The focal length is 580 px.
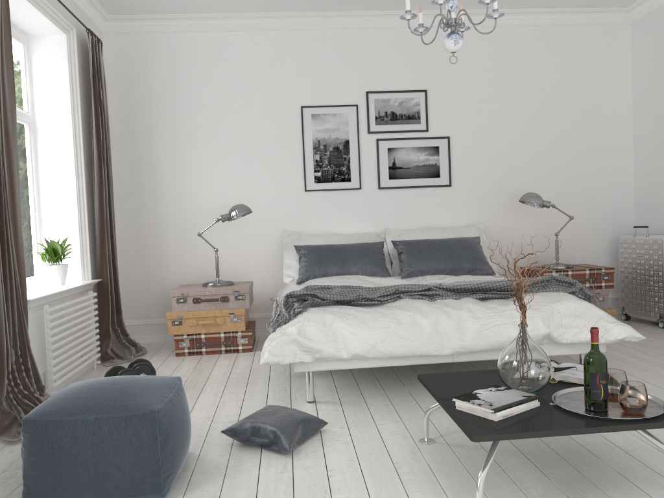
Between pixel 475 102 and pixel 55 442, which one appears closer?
pixel 55 442

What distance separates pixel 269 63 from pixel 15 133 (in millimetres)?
2730

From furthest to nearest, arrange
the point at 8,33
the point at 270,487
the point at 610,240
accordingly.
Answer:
the point at 610,240 → the point at 8,33 → the point at 270,487

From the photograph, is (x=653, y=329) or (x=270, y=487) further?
(x=653, y=329)

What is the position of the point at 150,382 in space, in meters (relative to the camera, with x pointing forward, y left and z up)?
(2.45, 0.77, -0.57)

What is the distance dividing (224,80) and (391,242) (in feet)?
7.19

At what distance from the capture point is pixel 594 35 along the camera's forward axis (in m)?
5.68

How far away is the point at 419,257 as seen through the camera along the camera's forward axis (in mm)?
4970

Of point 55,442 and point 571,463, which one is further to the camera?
point 571,463

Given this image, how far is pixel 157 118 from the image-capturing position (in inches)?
212

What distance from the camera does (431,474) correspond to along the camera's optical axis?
2.35 m

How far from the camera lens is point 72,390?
2355 mm

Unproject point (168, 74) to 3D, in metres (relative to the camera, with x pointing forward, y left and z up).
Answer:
(5.37, 1.53, 1.62)

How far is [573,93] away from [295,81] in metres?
2.75

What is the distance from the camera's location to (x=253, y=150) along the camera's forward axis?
5.46 meters

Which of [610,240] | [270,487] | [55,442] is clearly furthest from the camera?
[610,240]

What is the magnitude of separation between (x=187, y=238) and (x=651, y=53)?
4.71 metres

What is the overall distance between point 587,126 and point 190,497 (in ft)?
16.8

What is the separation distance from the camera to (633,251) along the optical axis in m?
5.33

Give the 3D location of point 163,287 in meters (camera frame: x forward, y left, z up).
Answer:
(5.44, 1.60, -0.37)

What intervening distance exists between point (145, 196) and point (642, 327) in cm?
468

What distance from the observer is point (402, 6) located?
5334 mm

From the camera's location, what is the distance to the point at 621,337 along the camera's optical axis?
3.24m
